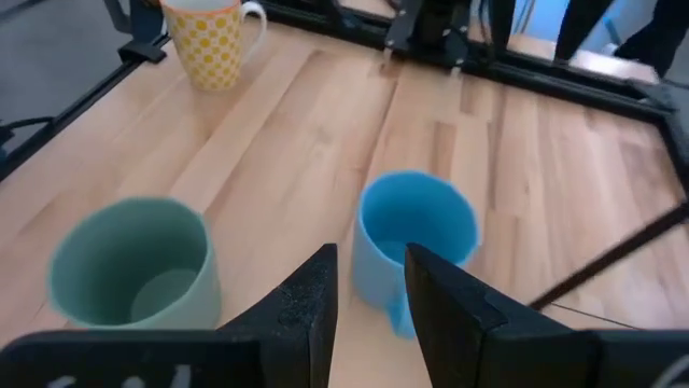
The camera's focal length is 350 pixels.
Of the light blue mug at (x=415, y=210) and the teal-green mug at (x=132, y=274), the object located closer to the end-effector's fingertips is the light blue mug.
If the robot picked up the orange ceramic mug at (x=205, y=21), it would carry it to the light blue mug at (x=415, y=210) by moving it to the right in the frame.
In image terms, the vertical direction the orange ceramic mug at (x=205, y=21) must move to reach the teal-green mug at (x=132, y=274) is down.
